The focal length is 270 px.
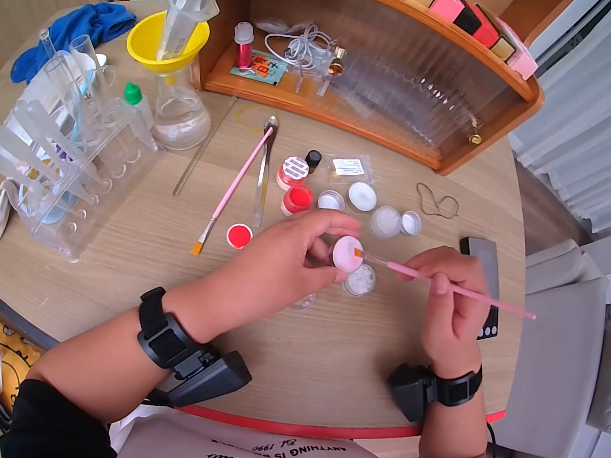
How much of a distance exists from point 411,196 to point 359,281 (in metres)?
0.139

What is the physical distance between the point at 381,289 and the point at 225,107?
27.8 centimetres

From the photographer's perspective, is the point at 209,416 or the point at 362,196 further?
the point at 362,196

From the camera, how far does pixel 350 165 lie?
315mm

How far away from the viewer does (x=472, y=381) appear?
7.71 inches

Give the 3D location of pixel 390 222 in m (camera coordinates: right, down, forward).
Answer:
(0.095, -0.007, 0.292)

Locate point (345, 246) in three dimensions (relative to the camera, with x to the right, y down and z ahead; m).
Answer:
(0.037, 0.016, 0.250)

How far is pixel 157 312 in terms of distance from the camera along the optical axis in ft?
0.549

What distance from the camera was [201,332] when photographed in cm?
17.2

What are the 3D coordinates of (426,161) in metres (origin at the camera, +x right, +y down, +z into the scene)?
(0.166, -0.092, 0.337)

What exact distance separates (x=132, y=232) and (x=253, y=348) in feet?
0.546

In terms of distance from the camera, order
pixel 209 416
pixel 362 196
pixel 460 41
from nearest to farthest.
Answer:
pixel 460 41
pixel 209 416
pixel 362 196

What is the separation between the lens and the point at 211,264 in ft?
0.809

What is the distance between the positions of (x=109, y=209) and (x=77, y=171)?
0.254 feet

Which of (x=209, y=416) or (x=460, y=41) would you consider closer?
(x=460, y=41)

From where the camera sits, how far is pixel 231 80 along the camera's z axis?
29.7cm

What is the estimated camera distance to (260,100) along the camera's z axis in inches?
12.09

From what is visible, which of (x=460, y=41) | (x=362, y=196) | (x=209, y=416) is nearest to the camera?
(x=460, y=41)

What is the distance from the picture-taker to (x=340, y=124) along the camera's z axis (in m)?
0.313

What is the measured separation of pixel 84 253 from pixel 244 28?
0.991 feet

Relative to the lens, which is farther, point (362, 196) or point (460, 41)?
point (362, 196)

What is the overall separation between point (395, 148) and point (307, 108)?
0.122 m

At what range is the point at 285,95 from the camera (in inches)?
11.98
